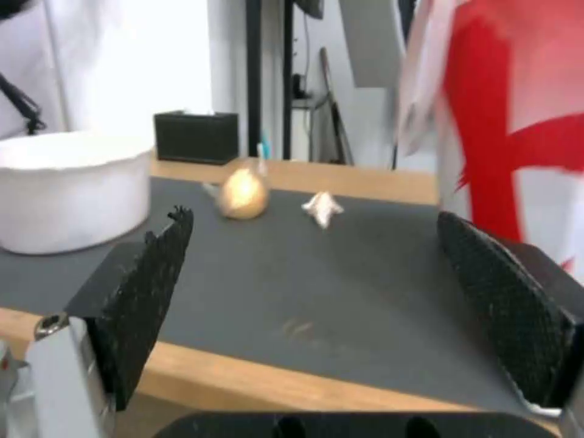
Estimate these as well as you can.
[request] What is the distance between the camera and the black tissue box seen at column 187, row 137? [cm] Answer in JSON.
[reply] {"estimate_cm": 79.2}
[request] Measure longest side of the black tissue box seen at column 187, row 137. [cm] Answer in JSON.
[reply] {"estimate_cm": 22.0}
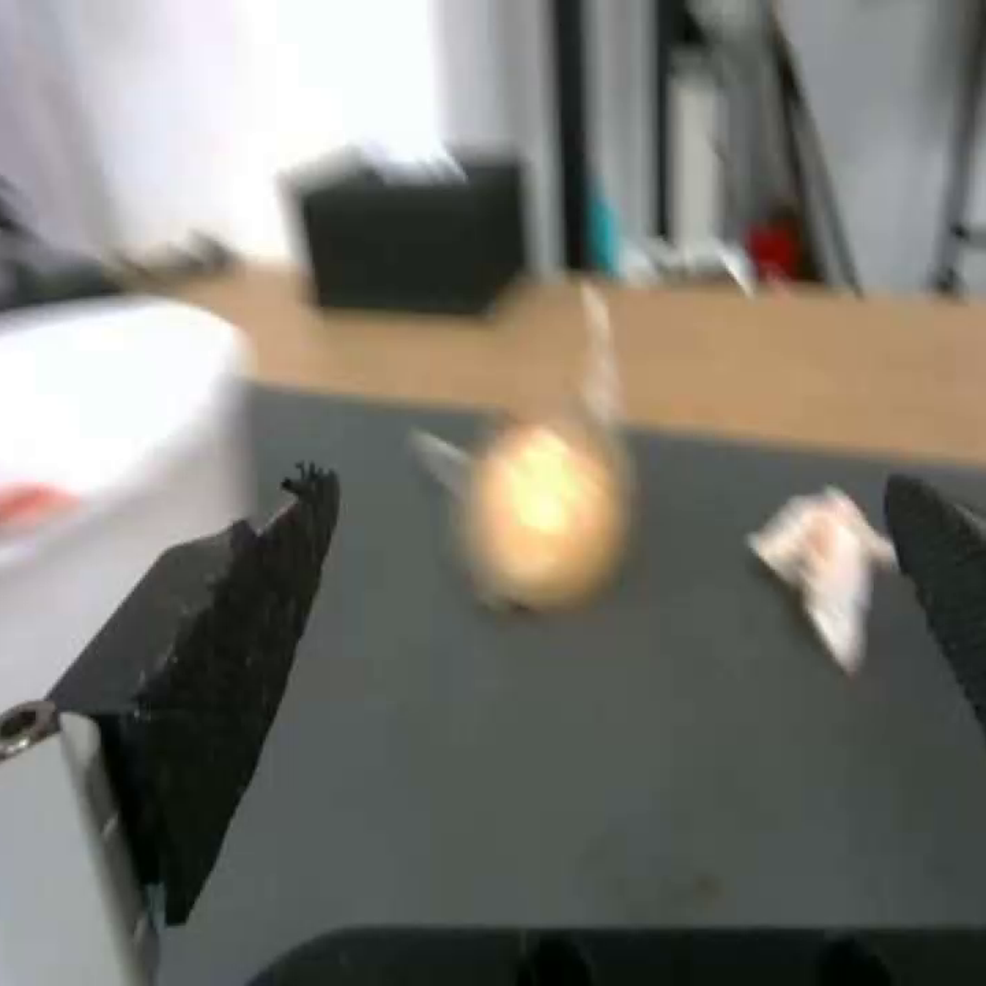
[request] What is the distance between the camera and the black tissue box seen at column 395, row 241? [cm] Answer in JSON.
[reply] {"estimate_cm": 61.2}
